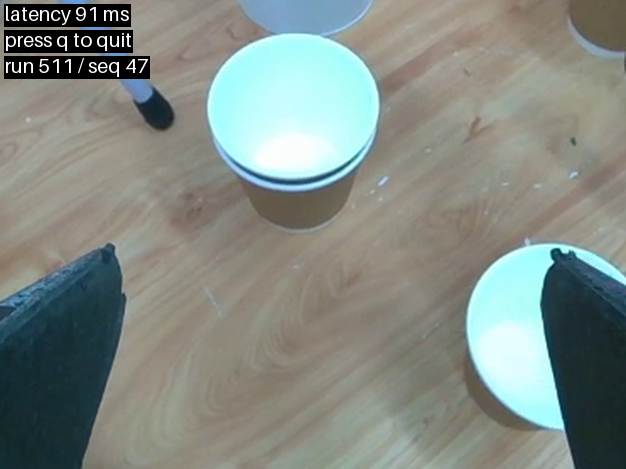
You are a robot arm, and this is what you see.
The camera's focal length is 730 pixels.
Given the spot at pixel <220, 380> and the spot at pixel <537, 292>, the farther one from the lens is the spot at pixel <220, 380>.
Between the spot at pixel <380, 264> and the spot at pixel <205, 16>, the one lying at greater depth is the spot at pixel <205, 16>.
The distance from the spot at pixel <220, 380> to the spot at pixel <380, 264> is 12 cm.
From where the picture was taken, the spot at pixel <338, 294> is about 45 cm away.
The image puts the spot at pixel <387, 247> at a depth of 46 cm.
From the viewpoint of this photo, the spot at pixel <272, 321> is 44 cm away.
